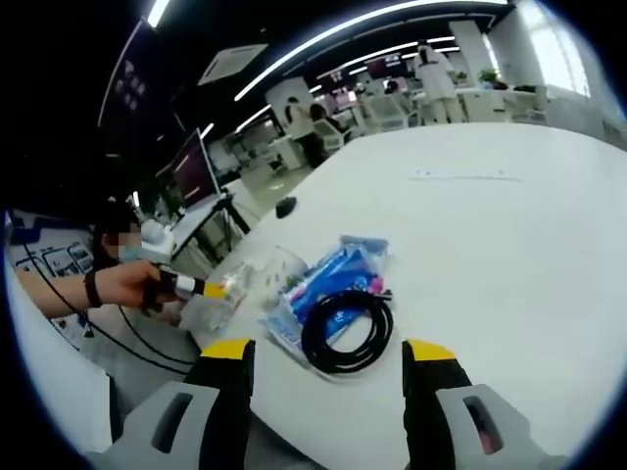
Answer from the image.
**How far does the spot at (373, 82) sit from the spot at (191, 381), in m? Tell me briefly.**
I'd say 3.706 m.

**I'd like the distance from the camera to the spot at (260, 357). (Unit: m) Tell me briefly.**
I'd estimate 0.271 m.

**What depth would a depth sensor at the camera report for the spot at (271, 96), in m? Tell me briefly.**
3.689 m, roughly.

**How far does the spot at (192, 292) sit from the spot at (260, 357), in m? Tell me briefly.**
Best guess: 0.159 m.

